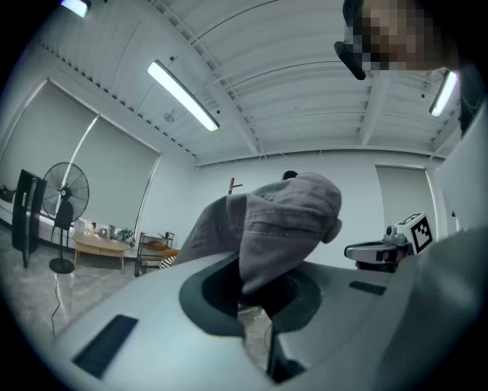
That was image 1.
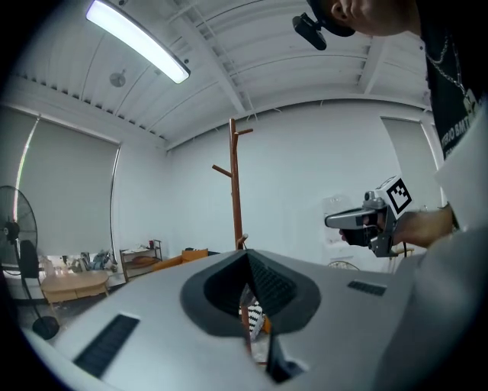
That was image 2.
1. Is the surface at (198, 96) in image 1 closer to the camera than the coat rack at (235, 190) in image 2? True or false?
False.
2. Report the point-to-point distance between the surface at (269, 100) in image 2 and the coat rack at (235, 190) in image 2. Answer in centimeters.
170
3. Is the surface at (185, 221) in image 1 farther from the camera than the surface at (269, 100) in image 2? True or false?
True.
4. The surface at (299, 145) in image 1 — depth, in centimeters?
185
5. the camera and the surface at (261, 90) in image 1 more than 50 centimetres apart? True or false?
True.
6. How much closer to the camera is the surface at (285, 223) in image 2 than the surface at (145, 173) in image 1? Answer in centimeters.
75
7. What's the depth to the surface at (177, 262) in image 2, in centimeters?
153
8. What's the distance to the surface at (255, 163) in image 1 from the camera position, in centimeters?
241
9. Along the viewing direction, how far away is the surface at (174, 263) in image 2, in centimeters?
150
